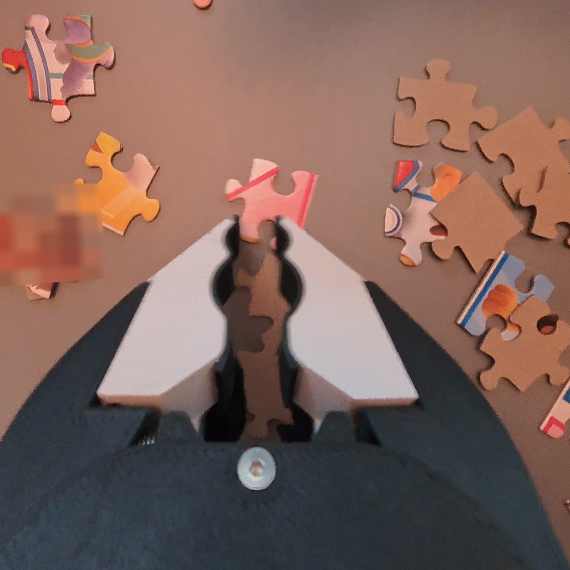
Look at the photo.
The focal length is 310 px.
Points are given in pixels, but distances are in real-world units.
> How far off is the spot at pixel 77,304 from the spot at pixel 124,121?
9.4 centimetres
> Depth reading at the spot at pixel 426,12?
14.8 centimetres
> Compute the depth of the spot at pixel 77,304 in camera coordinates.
14.8 centimetres
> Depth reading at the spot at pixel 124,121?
13.9 centimetres
